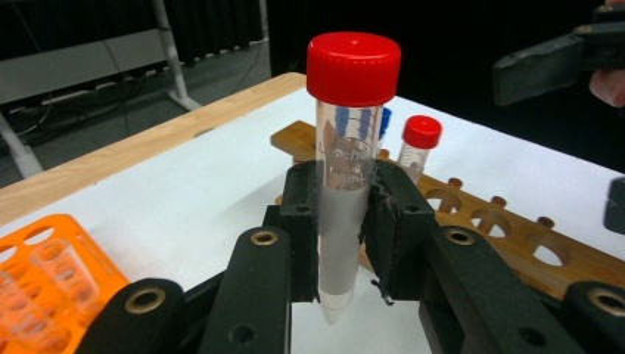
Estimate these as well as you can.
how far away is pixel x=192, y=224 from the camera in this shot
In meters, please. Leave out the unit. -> 0.295
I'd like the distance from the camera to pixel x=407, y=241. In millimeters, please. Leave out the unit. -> 75
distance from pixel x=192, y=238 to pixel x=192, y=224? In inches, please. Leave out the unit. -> 0.6
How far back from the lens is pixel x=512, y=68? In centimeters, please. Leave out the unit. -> 17.1
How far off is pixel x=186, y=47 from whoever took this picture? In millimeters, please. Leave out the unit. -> 2112
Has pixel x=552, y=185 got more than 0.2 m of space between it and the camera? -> Yes.
